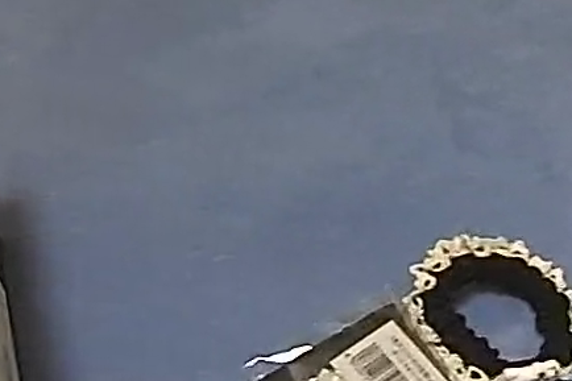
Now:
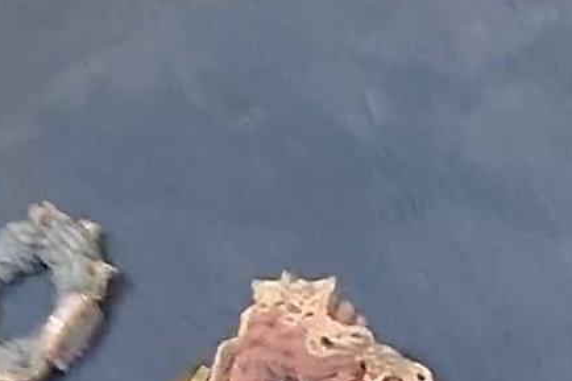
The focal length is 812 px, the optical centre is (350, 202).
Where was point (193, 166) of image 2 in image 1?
out of view
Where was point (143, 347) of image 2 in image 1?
out of view
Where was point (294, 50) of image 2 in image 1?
out of view
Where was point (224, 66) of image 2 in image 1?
out of view
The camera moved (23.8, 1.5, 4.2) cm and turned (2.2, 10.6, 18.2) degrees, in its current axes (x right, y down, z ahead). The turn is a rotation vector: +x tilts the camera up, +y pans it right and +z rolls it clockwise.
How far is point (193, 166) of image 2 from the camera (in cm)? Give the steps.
Same point in image 1: out of view, so can't triangulate
Depth ~ 27.3 cm
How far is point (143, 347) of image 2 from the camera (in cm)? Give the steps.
Same point in image 1: out of view, so can't triangulate
Depth ~ 22.5 cm
